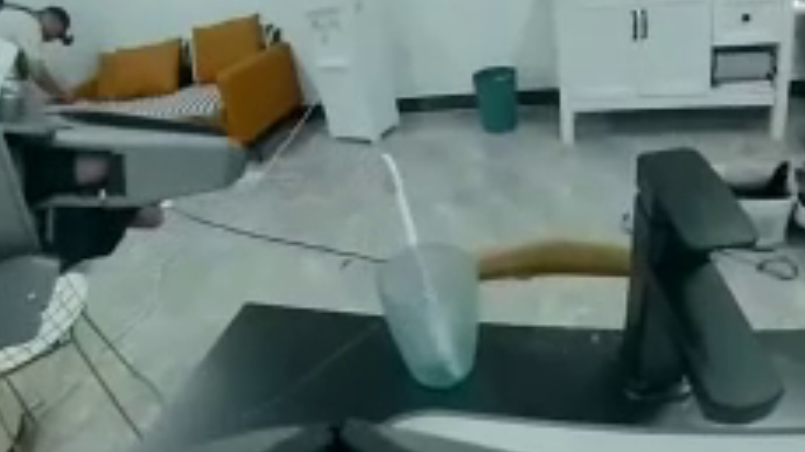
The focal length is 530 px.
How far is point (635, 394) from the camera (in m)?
0.340
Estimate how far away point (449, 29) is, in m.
2.677
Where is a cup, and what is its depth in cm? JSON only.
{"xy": [428, 289], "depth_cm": 38.3}
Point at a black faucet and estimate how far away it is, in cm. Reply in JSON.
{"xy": [684, 331], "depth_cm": 24.8}
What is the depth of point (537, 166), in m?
2.138
